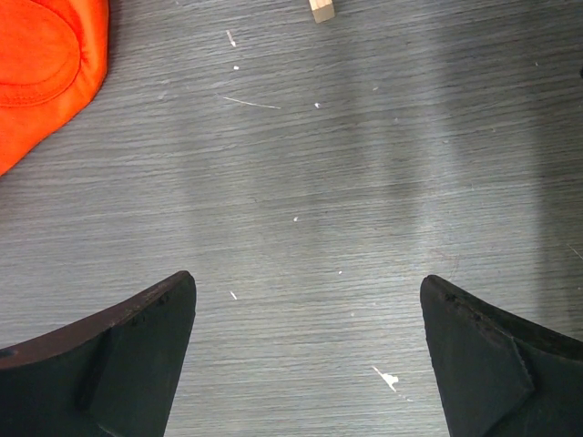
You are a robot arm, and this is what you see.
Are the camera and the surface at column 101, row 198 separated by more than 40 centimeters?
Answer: No
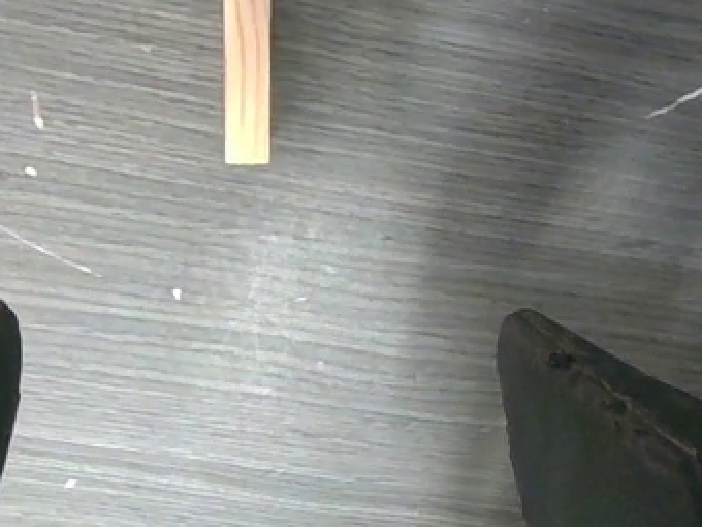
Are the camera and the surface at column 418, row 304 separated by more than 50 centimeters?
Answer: No
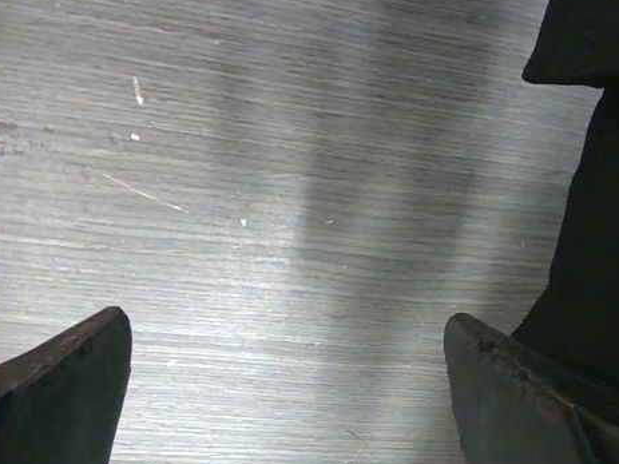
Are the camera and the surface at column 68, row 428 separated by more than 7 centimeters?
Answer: Yes
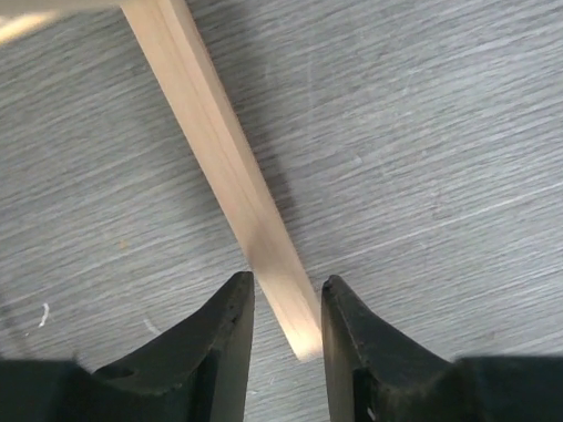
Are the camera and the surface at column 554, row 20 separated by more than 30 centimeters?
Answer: No
